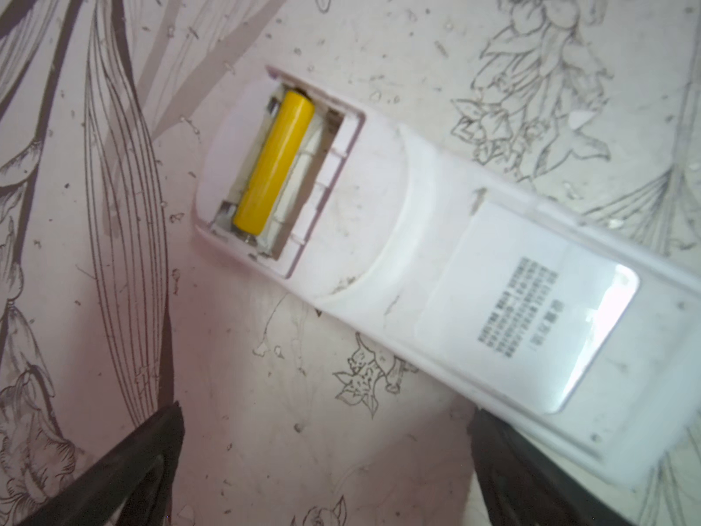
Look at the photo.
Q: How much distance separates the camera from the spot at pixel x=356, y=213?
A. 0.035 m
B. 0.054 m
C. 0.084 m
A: C
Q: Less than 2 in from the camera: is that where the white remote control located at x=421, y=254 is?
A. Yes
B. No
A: B
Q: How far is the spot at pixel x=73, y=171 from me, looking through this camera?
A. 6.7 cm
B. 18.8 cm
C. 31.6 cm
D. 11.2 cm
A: D
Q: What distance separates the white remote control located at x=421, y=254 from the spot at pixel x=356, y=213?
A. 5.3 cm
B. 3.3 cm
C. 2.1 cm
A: C
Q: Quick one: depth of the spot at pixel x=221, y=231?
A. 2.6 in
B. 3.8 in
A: B
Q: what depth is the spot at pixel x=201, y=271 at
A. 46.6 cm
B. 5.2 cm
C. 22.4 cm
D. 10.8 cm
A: D
